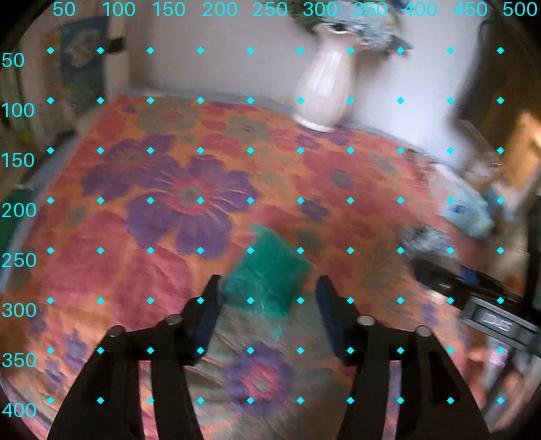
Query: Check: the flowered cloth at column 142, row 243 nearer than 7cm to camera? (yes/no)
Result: No.
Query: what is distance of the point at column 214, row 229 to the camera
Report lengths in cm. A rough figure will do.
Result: 15
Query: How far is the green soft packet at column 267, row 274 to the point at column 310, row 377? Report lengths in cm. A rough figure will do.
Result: 7
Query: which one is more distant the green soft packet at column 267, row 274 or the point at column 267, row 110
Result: point at column 267, row 110
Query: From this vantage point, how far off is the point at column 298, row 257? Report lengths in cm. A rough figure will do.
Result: 13
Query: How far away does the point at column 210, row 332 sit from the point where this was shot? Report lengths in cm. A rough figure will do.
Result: 8
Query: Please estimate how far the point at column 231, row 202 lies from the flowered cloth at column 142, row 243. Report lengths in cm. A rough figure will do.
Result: 8
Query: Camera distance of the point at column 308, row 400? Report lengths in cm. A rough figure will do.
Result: 9
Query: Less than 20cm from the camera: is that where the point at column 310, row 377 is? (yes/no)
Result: Yes.
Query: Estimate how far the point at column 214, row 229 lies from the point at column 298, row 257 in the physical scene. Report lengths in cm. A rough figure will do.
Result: 6
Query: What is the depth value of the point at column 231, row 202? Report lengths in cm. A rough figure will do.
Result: 17
